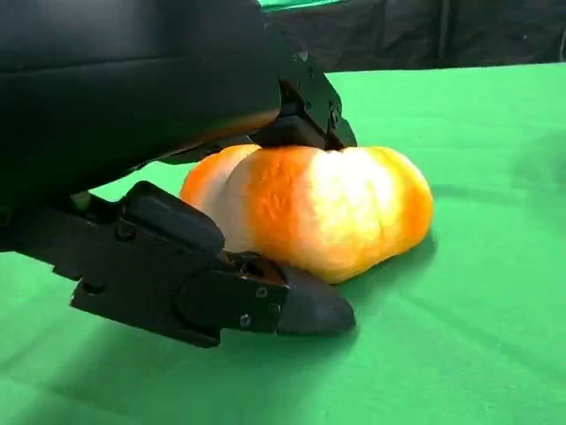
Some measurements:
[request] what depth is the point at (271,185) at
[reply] about 12 cm
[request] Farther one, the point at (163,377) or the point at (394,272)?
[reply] the point at (394,272)
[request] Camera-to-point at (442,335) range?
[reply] about 11 cm
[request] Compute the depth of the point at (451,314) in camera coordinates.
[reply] about 11 cm
